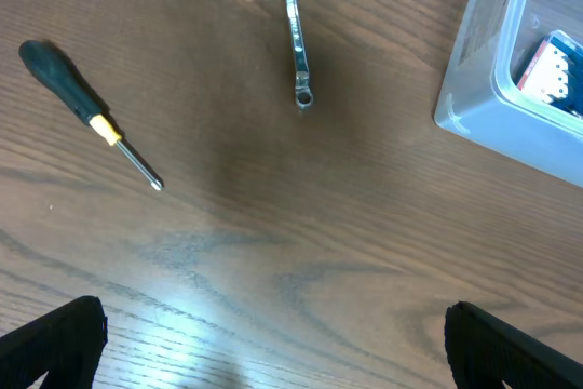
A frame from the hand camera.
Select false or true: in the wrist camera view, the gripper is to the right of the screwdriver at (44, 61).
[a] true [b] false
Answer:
[a]
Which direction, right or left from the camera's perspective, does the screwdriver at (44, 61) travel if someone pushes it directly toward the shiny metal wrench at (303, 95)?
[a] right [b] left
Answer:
[a]
